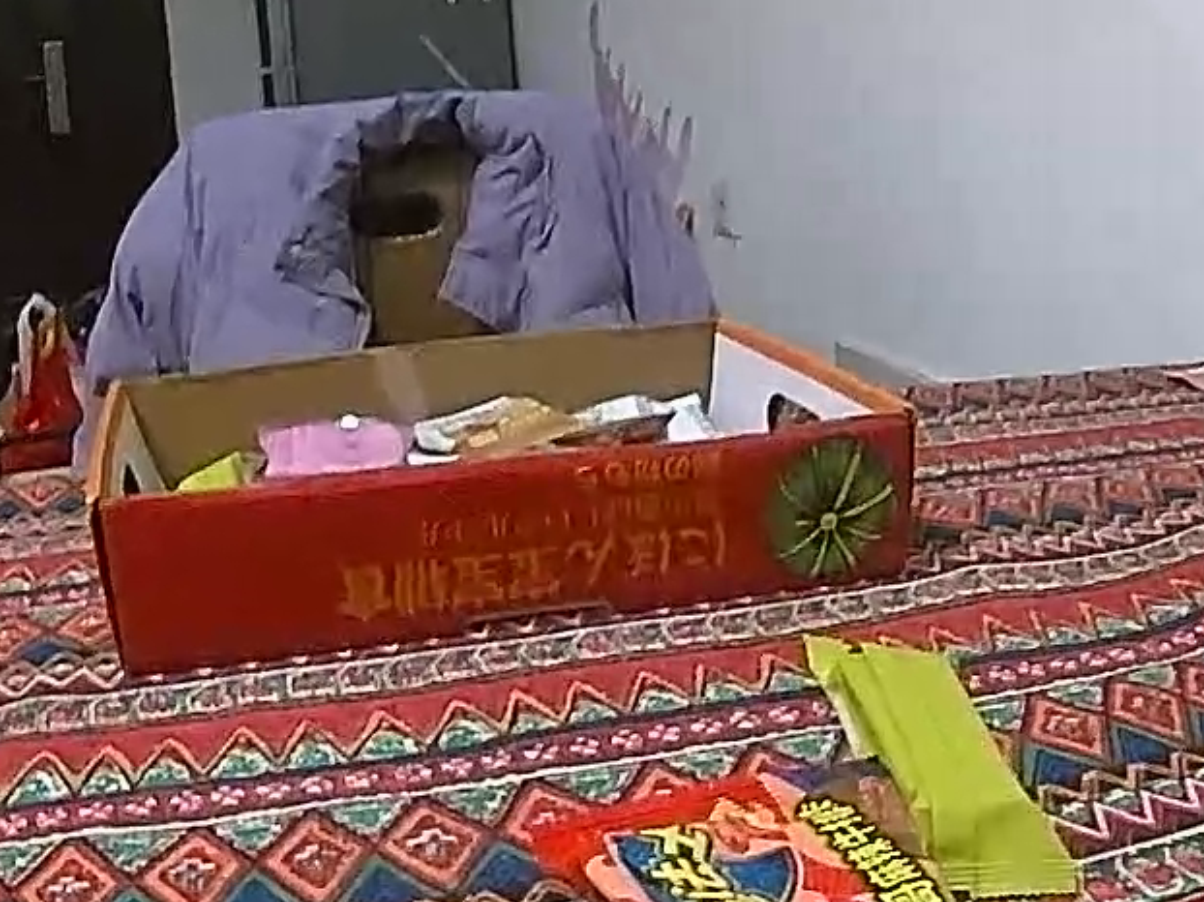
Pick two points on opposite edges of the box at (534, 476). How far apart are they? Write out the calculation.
Real size ~ 32.4 cm
Edge pixels: (96, 533), (912, 427)
Size in the image = sqrt((912 - 96)**2 + (533 - 427)**2) = 823 px
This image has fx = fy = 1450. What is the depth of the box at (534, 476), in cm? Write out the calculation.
Distance from the camera = focal length * real size / size in the image = 1450 * 32.4 / 823 = 57.1 cm
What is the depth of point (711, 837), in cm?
36.7
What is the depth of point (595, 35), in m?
2.54
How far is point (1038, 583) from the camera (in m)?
0.57
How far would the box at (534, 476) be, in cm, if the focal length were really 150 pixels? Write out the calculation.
Distance from the camera = focal length * real size / size in the image = 150 * 32.4 / 823 = 5.9 cm
